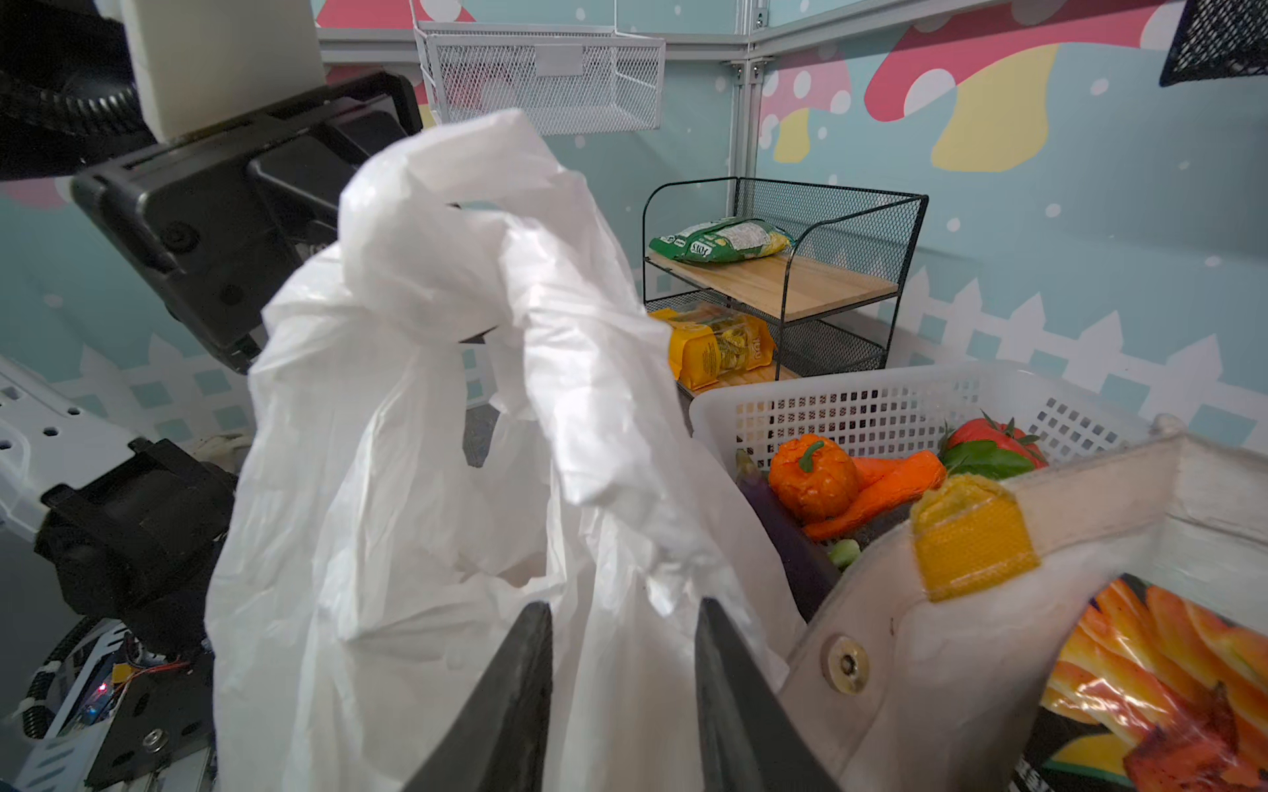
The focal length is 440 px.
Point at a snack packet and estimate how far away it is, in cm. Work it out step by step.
Position in the image: (728, 240)
Endpoints: (658, 252), (781, 230)
Size in the image = √((781 − 658)² + (252 − 230)²) = 125 px
Real size ≈ 16.2 cm
Depth = focal length × real size / size in the image = 440 × 16.2 / 125 = 57.0 cm
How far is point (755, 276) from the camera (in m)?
0.519
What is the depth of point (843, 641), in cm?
13.3
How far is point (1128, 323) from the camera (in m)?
0.405
